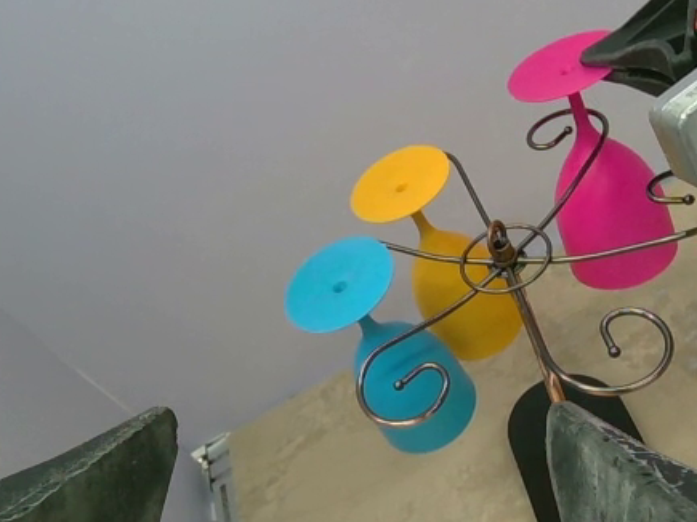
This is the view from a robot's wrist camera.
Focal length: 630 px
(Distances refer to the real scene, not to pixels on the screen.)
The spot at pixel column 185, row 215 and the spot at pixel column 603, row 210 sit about 427 millimeters from each other.
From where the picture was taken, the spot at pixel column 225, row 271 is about 718 millimeters away.
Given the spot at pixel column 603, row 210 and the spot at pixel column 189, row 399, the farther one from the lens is the spot at pixel column 189, row 399.
